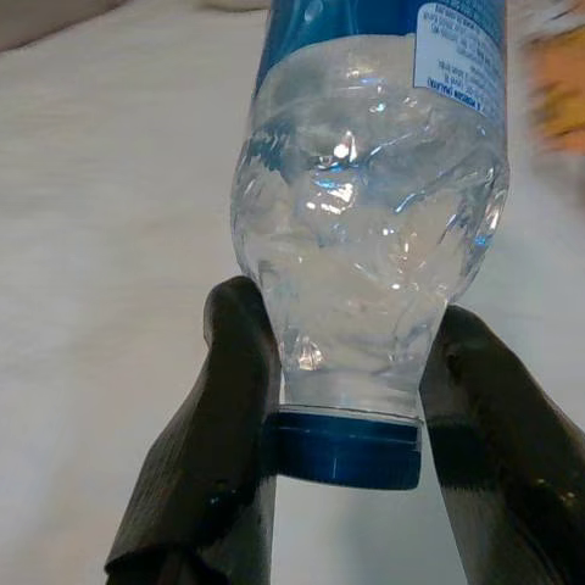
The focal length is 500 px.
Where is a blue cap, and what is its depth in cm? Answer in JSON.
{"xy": [341, 447], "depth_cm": 7.6}
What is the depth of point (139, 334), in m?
0.268
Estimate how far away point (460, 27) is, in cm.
10.6
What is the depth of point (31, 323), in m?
0.281
